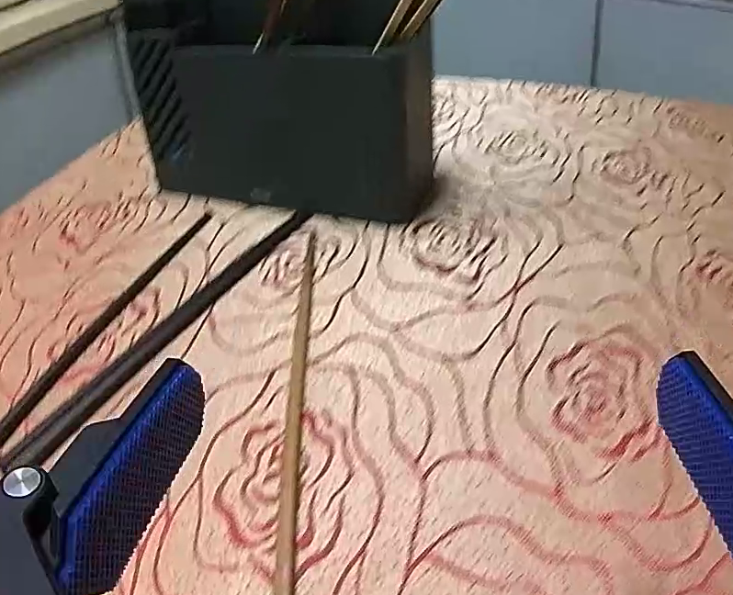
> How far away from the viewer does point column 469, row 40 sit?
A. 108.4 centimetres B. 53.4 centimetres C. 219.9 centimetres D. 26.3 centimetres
A
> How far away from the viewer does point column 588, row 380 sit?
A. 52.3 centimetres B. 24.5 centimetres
B
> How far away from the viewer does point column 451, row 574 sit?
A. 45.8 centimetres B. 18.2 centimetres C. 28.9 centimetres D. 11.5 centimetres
B
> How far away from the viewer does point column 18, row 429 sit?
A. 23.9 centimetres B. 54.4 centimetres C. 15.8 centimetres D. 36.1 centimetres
A
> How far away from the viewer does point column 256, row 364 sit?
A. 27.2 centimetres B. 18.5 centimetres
A
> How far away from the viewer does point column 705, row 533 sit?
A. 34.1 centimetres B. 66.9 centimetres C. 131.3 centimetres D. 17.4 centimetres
D
